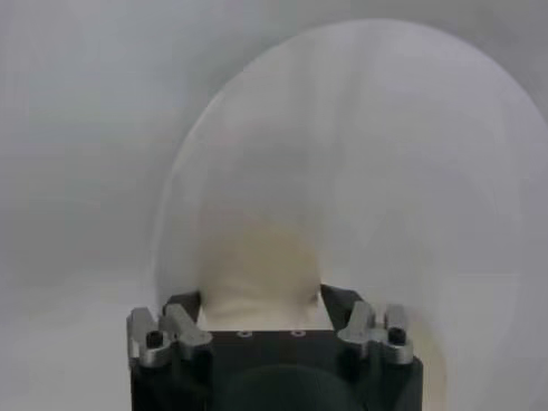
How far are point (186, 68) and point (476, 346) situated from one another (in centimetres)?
29.4

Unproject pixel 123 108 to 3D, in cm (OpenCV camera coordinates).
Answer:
(-9.5, -6.1, 22.6)

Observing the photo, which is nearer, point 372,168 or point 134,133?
point 134,133

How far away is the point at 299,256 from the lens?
25.3 centimetres

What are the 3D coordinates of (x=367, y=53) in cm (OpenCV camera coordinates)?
(6.0, -9.9, 24.4)

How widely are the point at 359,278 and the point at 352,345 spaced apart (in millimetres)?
117

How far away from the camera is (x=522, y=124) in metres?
0.276

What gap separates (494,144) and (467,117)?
0.030 metres

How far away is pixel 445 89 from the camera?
26.6cm

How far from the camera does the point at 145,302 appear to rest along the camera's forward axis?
232mm

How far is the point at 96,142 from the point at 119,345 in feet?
0.428

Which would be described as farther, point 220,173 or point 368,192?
point 368,192

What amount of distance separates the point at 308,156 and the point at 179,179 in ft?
0.291

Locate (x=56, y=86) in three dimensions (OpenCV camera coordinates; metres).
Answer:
(-0.133, -0.073, 0.215)

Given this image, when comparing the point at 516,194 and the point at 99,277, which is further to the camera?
the point at 516,194

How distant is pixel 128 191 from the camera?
0.228m

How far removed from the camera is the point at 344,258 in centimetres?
26.4

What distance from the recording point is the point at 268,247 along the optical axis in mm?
246

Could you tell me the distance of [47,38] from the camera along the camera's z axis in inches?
8.41

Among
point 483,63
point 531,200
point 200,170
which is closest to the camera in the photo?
point 200,170

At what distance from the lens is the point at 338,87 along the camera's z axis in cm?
24.8

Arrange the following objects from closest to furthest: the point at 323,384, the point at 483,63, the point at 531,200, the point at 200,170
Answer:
the point at 323,384 < the point at 200,170 < the point at 483,63 < the point at 531,200
